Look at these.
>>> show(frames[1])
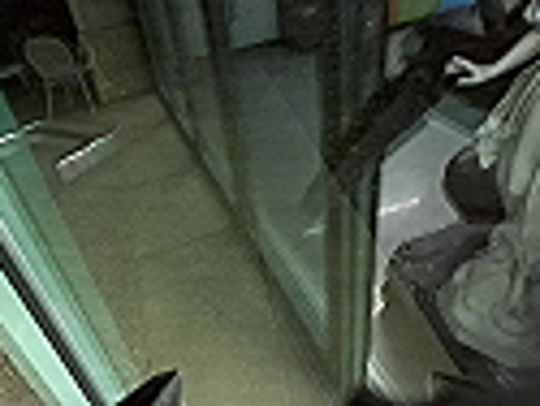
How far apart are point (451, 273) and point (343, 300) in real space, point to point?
0.52m.
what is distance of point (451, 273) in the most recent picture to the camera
1.34m.
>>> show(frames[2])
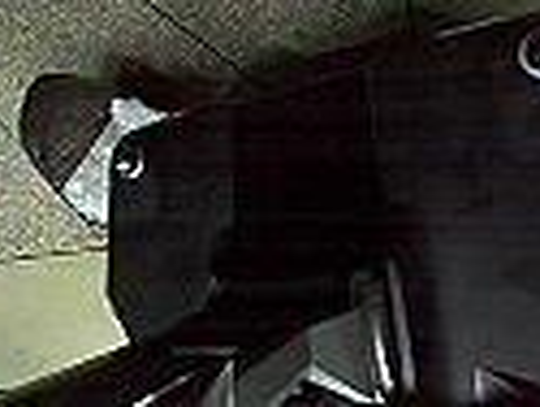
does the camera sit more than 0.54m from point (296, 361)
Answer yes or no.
No.
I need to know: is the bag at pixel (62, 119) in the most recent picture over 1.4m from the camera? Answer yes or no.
No.
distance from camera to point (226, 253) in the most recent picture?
0.49m.
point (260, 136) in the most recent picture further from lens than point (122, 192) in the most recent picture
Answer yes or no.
No.
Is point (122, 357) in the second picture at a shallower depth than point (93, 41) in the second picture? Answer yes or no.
Yes.
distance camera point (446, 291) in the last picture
0.36m.
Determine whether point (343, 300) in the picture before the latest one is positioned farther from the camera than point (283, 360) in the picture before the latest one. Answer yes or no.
No.
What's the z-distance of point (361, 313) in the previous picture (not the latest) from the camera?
1.06m.
